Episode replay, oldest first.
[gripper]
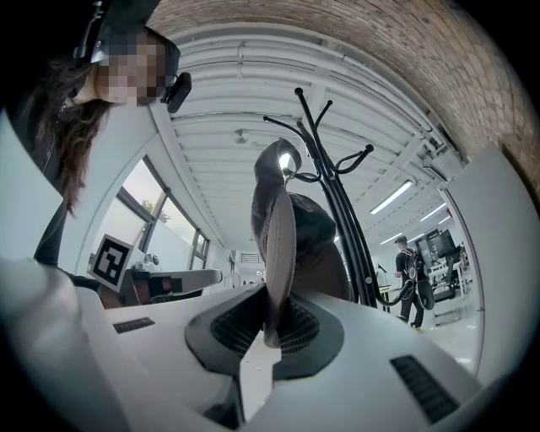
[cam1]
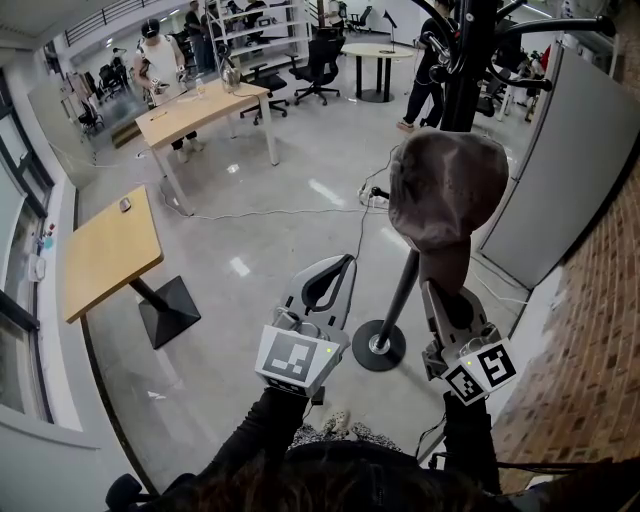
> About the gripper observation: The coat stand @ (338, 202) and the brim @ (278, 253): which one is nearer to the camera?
the brim
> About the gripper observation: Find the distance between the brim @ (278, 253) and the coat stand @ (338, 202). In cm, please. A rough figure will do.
25 centimetres
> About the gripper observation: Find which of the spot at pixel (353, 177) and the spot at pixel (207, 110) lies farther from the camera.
the spot at pixel (353, 177)
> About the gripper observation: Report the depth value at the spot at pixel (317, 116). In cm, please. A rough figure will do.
120 centimetres
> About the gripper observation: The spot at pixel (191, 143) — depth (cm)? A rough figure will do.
162 centimetres
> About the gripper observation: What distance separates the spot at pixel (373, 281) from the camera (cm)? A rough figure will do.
18 centimetres
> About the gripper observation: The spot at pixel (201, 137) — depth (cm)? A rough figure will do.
155 centimetres
